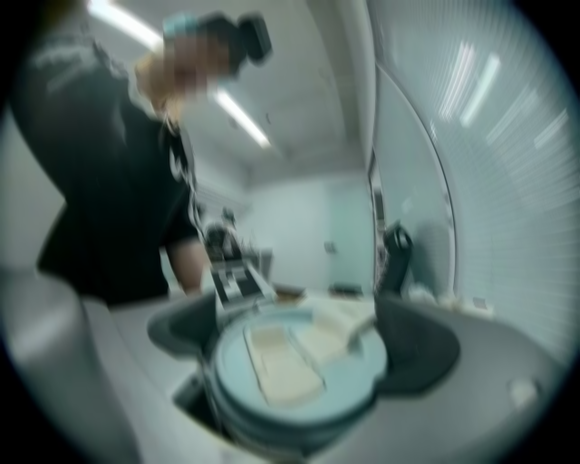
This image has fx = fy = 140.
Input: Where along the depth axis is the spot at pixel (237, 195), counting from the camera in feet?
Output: Approximately 11.2 feet.
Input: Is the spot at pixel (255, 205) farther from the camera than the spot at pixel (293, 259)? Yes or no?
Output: Yes.
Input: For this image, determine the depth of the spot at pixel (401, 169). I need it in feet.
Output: Approximately 2.6 feet.
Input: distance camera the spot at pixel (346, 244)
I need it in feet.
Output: Approximately 7.7 feet.
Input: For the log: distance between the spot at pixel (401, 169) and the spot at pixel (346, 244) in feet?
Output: Approximately 5.5 feet.
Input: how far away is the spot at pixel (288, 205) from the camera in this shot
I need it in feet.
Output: Approximately 9.8 feet.
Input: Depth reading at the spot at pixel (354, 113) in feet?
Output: Approximately 6.3 feet.
